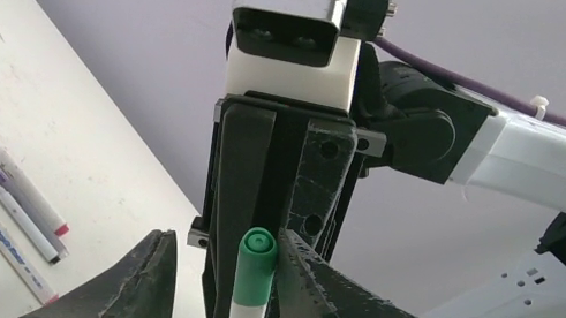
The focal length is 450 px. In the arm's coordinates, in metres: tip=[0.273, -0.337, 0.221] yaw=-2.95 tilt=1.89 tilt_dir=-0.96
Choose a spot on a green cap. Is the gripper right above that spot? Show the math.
Green cap: pixel (259, 249)
Where the gripper would land: (225, 239)
Error right in the image ~ 0.007 m
Error up in the image ~ -0.006 m
Image right, in the arm's axes = (cos(yaw), sin(yaw)) = (cos(-2.95), sin(-2.95)) = (-0.982, -0.190)
Image up, in the arm's axes = (-sin(yaw), cos(yaw)) = (0.190, -0.982)
Move = error right * image right + error up * image up = 0.007 * (-0.982, -0.190) + (-0.006) * (0.190, -0.982) = (-0.008, 0.005) m
Goal = tip + move = (0.273, -0.337) + (-0.008, 0.005) = (0.265, -0.332) m
Length of the move = sqrt((-0.008)**2 + 0.005**2) = 0.009 m
Lined up (within 0.02 m)? 0.009 < 0.02, so yes
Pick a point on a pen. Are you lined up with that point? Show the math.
Pen: pixel (0, 156)
Where the gripper would land: (225, 239)
Error right in the image ~ -0.095 m
Error up in the image ~ 0.237 m
Image right, in the arm's axes = (cos(yaw), sin(yaw)) = (cos(-2.95), sin(-2.95)) = (-0.982, -0.190)
Image up, in the arm's axes = (-sin(yaw), cos(yaw)) = (0.190, -0.982)
Move = error right * image right + error up * image up = -0.095 * (-0.982, -0.190) + 0.237 * (0.190, -0.982) = (0.138, -0.215) m
Goal = tip + move = (0.273, -0.337) + (0.138, -0.215) = (0.411, -0.552) m
Length of the move = sqrt(0.138**2 + (-0.215)**2) = 0.255 m
Lined up (within 0.02 m)? 0.255 >= 0.02, so no
